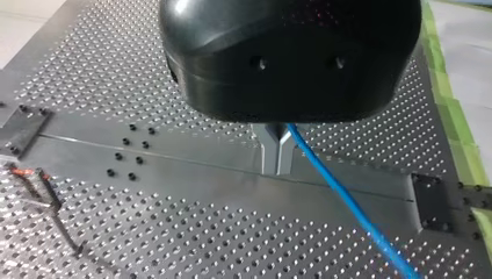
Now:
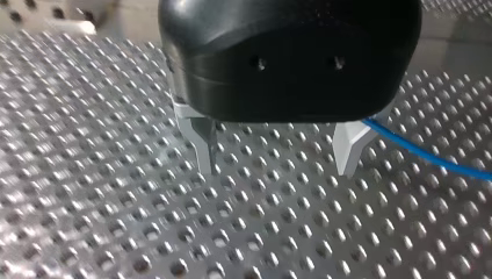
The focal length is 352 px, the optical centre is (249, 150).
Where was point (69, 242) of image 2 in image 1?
out of view
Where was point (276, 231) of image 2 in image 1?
out of view
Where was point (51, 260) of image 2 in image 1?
out of view
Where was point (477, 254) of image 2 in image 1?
out of view
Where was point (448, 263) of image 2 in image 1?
out of view
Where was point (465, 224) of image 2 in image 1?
out of view
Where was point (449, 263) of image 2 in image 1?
out of view
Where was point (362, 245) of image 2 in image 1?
out of view
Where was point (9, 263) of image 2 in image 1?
out of view
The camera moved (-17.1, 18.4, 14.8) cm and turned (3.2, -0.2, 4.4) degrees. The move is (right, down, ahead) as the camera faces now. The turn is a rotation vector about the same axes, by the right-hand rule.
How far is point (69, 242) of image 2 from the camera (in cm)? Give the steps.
In image 1: out of view, so can't triangulate
Depth ≈ 20.0 cm
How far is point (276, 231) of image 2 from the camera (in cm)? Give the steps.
In image 1: out of view, so can't triangulate
Depth ≈ 21.3 cm
